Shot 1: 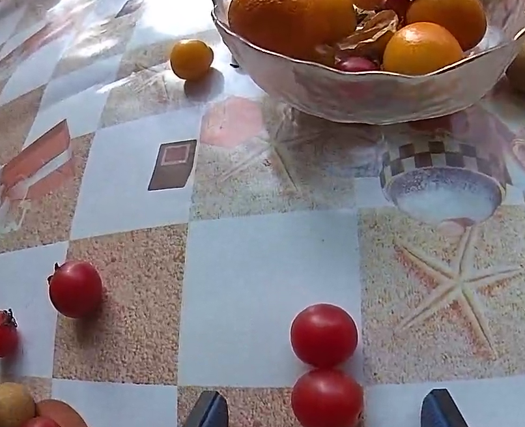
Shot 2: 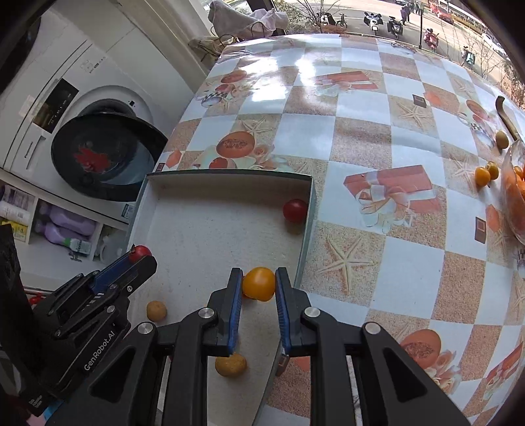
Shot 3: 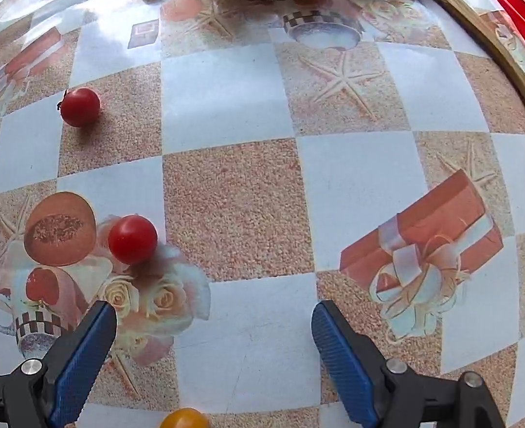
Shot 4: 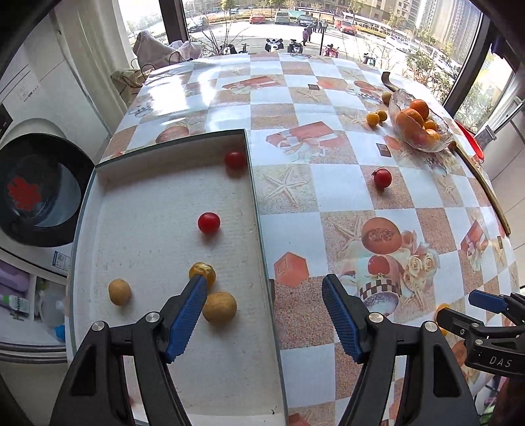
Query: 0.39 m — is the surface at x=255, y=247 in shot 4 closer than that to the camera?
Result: Yep.
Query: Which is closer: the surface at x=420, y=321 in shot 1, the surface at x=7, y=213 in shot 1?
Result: Looking at the surface at x=420, y=321 in shot 1 and the surface at x=7, y=213 in shot 1, what sits nearer the lens is the surface at x=420, y=321 in shot 1.
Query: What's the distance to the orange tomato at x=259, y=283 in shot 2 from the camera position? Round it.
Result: The orange tomato at x=259, y=283 in shot 2 has a depth from the camera of 0.11 m.
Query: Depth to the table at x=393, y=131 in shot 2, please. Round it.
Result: From the lens, the table at x=393, y=131 in shot 2 is about 0.17 m away.
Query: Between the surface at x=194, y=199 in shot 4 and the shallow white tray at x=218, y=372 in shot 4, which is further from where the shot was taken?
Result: Of the shallow white tray at x=218, y=372 in shot 4 and the surface at x=194, y=199 in shot 4, the more distant from the viewpoint is the surface at x=194, y=199 in shot 4.
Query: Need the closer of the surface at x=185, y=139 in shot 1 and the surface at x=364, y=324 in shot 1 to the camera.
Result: Comparing how far the surface at x=185, y=139 in shot 1 and the surface at x=364, y=324 in shot 1 are from the camera, the nearer is the surface at x=364, y=324 in shot 1.
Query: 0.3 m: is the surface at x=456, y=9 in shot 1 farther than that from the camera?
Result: Nope.
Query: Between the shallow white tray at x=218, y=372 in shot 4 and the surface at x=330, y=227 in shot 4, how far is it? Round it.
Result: The surface at x=330, y=227 in shot 4 and the shallow white tray at x=218, y=372 in shot 4 sit about 0.17 m from each other.
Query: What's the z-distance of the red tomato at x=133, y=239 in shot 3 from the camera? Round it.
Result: The distance between the lens and the red tomato at x=133, y=239 in shot 3 is 0.11 m.
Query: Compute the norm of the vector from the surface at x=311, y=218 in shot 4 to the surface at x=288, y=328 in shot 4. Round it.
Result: In the real scene, the surface at x=311, y=218 in shot 4 and the surface at x=288, y=328 in shot 4 are separated by 0.11 m, point to point.
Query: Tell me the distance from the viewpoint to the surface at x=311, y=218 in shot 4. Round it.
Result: Along the camera's viewing axis, the surface at x=311, y=218 in shot 4 is 0.20 m out.
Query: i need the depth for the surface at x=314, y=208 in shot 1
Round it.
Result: Relative to the camera, the surface at x=314, y=208 in shot 1 sits at a depth of 0.15 m.
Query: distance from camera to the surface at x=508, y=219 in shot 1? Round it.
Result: The photo places the surface at x=508, y=219 in shot 1 at a depth of 0.13 m.
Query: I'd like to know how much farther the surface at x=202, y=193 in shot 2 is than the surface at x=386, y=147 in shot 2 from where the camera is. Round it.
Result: Along the depth axis, the surface at x=202, y=193 in shot 2 lies beyond the surface at x=386, y=147 in shot 2 by 0.06 m.
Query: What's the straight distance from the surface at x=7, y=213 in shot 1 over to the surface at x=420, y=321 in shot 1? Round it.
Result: The direct distance between the surface at x=7, y=213 in shot 1 and the surface at x=420, y=321 in shot 1 works out to 0.22 m.
